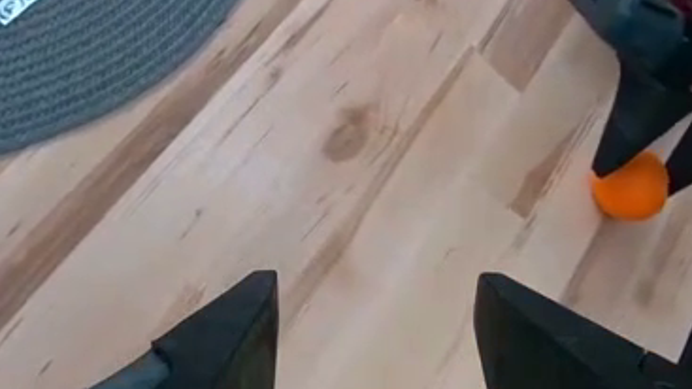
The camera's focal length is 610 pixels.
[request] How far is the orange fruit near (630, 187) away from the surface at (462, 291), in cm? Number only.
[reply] 11.8
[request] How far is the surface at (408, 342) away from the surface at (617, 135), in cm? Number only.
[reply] 15.7
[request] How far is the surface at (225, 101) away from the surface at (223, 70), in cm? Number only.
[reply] 1.5
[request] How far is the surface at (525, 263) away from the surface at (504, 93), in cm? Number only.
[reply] 10.1
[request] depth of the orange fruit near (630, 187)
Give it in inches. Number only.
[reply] 13.9
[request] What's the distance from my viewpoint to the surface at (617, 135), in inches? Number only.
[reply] 12.9
